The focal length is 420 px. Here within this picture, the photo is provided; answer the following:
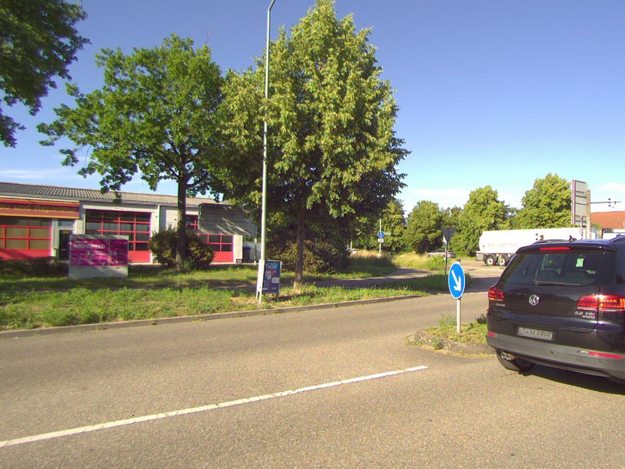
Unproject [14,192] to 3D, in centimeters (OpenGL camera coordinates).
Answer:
(-1789, 238, -2637)

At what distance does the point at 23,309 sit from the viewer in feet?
29.5

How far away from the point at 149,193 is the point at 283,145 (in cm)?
2673

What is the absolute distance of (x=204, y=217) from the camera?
2258 cm

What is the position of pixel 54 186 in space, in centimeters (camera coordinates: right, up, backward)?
(-1841, 326, -3115)

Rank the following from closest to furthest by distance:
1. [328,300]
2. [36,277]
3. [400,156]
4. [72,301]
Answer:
[72,301], [328,300], [400,156], [36,277]

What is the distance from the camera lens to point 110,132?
17.0 metres

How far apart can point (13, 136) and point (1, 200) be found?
1864cm

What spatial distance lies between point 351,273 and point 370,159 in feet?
35.9

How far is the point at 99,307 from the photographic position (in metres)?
9.49

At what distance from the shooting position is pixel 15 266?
1730 cm

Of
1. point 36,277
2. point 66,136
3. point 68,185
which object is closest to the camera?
point 36,277

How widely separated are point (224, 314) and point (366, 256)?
25.2 meters

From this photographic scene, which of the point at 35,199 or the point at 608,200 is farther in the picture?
the point at 608,200

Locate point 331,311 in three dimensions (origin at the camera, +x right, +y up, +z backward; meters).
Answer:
(0.51, -1.91, -10.73)

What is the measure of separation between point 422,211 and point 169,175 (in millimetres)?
64935

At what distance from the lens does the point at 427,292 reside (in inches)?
623

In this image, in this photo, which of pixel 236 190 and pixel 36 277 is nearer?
pixel 236 190

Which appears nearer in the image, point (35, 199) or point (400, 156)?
point (400, 156)

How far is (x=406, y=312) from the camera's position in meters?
10.5

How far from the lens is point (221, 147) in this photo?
1196 centimetres

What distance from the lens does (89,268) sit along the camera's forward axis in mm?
16758

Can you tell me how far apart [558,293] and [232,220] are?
20449 mm
